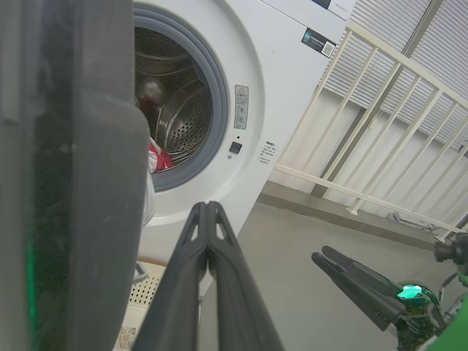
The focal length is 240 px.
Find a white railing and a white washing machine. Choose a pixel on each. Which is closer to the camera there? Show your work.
White railing: pixel (418, 207), depth ≈ 184.6 cm
White washing machine: pixel (257, 43), depth ≈ 38.6 cm
Compare the depths: 38.6 < 184.6
Answer: white washing machine
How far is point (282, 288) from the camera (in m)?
0.883
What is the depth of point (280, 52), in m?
0.397
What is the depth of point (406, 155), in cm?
161.6
